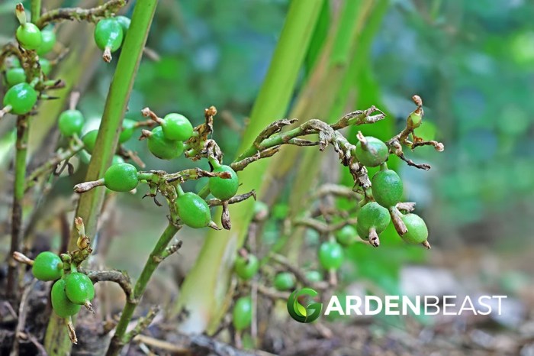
closer one (the cluster of green pods at <64, 284>, the plant stem at <17, 203>): The cluster of green pods
range the brown twig at <113, 278> to the small green fruit at <62, 301>: 2.7 cm
distance between the plant stem at <17, 203> and the cluster of green pods at <64, 284>: 10.3 cm
Distance (the spot at <276, 111>, the spot at <368, 215>): 21.5 cm
Euclidean distance the spot at <210, 273> to the spot at <33, 92>: 18.2 cm
camera range to the brown twig at <113, 278>: 38.6 cm
the spot at <210, 273> vs the spot at <33, 92> farther: The spot at <210, 273>
